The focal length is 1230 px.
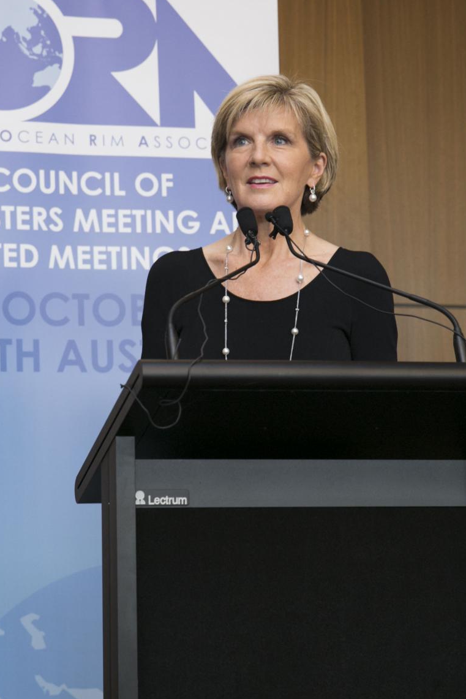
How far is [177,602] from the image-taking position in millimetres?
1573

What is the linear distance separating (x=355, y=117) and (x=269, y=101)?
6.08 feet

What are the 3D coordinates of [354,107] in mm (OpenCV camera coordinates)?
(418, -829, 4204)

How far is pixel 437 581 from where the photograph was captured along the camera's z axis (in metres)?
1.63

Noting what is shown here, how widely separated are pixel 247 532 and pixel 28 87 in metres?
1.87

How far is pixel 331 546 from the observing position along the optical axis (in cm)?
161

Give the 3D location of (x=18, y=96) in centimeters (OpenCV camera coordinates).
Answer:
(-55, -65, 313)

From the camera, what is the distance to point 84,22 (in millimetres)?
3214

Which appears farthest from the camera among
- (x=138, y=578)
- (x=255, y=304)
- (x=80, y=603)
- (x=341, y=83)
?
(x=341, y=83)

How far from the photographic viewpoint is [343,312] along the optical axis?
223 centimetres

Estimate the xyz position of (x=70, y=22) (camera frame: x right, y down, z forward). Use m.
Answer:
(-0.43, -0.86, 3.20)

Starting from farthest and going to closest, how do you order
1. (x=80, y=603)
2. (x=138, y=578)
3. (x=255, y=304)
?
(x=80, y=603)
(x=255, y=304)
(x=138, y=578)

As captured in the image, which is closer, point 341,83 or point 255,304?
point 255,304

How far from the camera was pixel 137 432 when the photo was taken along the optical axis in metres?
1.54

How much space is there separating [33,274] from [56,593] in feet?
2.59

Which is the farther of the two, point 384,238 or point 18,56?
point 384,238

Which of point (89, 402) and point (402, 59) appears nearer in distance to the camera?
point (89, 402)

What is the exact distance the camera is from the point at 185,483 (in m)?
1.59

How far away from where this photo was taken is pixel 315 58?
4.20 meters

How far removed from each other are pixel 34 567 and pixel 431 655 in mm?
1559

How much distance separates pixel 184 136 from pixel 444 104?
1580mm

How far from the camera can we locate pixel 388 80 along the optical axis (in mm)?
4465

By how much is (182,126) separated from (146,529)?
1866 millimetres
